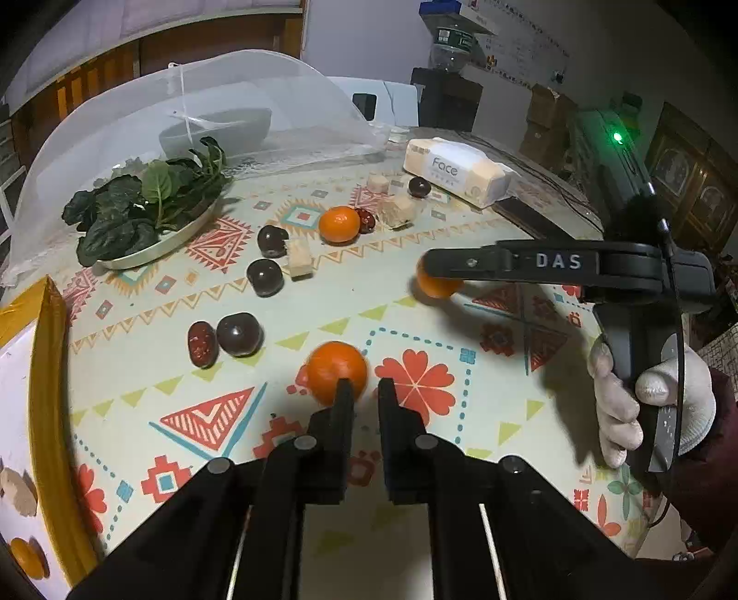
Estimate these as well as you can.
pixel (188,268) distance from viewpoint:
8.5 inches
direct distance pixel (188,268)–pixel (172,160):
5.1 inches
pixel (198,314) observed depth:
7.3 inches
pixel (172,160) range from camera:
8.5 inches
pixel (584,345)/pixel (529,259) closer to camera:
pixel (529,259)
